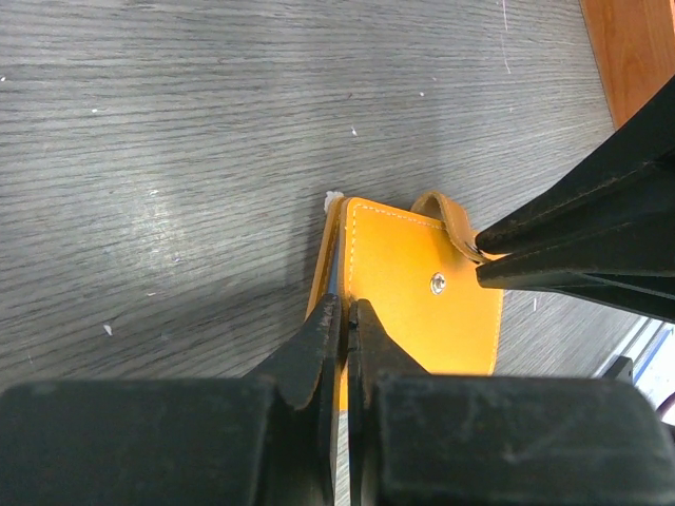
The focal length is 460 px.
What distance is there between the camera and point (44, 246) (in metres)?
0.10

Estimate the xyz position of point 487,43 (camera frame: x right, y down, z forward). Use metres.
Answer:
(0.074, -0.104, 0.223)

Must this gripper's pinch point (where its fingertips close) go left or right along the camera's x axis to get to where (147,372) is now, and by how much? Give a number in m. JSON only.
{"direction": "left", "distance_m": 0.053}

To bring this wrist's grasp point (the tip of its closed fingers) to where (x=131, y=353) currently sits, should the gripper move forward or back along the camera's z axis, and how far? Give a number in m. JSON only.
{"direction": "back", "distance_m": 0.029}

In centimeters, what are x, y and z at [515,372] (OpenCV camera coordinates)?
(10.9, 7.3, 27.5)

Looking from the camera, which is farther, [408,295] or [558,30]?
[558,30]

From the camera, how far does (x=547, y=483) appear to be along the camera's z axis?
0.03 meters

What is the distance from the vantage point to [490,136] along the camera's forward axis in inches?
9.16

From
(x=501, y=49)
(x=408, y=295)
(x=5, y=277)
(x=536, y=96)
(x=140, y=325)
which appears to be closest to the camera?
(x=5, y=277)

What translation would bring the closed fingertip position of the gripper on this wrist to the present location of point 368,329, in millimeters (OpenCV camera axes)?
(6, 0, -36)

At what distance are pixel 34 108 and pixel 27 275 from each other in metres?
0.04

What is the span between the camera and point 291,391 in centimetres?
7.6

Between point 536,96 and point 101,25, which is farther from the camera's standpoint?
point 536,96

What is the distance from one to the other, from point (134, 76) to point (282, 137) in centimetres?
4.6

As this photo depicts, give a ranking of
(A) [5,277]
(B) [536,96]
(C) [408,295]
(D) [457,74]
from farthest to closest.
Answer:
1. (B) [536,96]
2. (D) [457,74]
3. (C) [408,295]
4. (A) [5,277]

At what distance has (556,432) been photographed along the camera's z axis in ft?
0.10

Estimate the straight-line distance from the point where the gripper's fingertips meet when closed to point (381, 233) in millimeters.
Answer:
30

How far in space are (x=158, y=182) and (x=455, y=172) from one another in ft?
0.46

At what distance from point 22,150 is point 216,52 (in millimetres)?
57

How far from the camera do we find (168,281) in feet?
0.41

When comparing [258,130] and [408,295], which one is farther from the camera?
[408,295]

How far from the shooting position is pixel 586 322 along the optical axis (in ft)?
1.17

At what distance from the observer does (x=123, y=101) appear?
11.4 centimetres

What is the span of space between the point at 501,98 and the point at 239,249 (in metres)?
0.17

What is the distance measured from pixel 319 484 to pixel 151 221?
8.3cm

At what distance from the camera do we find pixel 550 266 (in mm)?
138

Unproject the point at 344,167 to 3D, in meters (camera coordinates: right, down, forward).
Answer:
(0.003, -0.031, 0.166)
